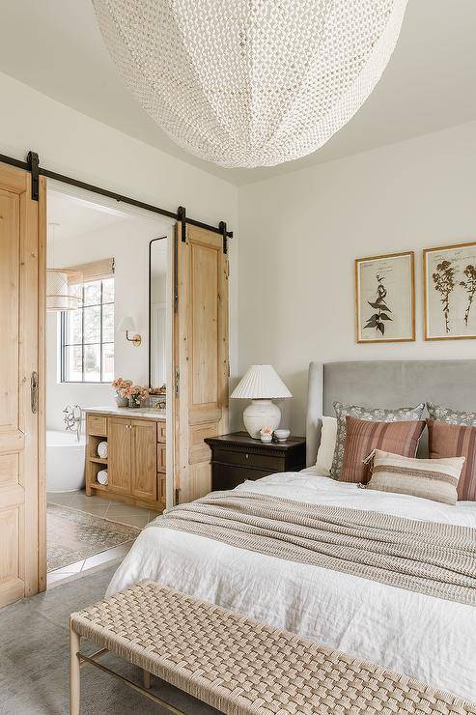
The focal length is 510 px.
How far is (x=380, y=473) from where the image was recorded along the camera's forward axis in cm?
271

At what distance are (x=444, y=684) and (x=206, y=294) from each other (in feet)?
10.4

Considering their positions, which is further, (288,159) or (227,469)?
(227,469)

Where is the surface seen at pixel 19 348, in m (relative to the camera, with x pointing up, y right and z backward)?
(0.05, -1.21, -2.81)

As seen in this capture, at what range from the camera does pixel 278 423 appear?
13.0 ft

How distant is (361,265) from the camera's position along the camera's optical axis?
3.77 metres

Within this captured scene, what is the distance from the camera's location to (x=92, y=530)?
13.0 ft

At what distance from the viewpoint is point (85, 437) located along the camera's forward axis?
17.4 ft

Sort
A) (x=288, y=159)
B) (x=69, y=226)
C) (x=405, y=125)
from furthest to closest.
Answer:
(x=69, y=226), (x=405, y=125), (x=288, y=159)

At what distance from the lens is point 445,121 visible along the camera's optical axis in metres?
3.32

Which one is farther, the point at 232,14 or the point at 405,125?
the point at 405,125

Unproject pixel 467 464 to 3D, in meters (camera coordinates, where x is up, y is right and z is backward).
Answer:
(-0.56, 1.21, -2.66)

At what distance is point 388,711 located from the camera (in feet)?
4.01

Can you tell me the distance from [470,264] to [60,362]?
188 inches

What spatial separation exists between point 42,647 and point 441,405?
261 centimetres

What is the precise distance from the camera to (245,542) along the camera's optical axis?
1942mm

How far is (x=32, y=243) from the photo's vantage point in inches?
113

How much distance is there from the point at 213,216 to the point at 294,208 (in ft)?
2.22

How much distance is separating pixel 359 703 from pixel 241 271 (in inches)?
142

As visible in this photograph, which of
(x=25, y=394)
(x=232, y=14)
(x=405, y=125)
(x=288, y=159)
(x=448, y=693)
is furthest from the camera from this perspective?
(x=405, y=125)

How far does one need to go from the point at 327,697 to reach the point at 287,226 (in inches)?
138

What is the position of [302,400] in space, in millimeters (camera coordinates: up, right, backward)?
(-348, 525, -4102)

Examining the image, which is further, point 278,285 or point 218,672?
point 278,285
